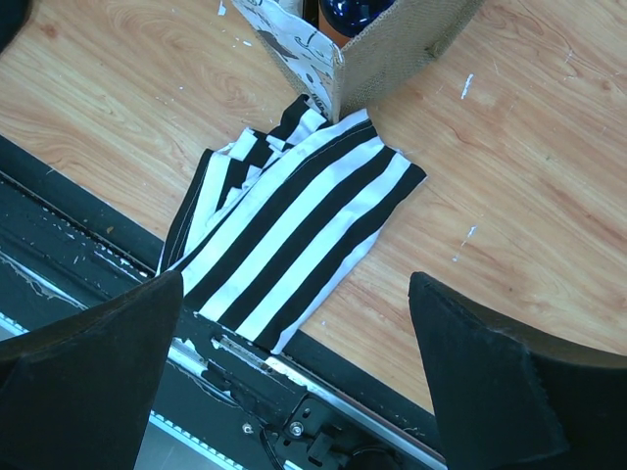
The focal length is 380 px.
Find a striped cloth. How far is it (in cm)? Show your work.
Location: (284, 210)
Opposite edges: (192, 309), (365, 112)
Span in pixels = sqrt((365 - 192)^2 + (309 - 112)^2) = 262 px
Real span: about 24.4 cm
Depth = focal length * real span / span in pixels = 380 * 24.4 / 262 = 35.4 cm
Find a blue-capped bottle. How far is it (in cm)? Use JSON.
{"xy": [345, 19], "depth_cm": 24.4}
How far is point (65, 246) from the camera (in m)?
0.387
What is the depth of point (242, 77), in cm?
37.5
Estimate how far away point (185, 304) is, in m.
0.360
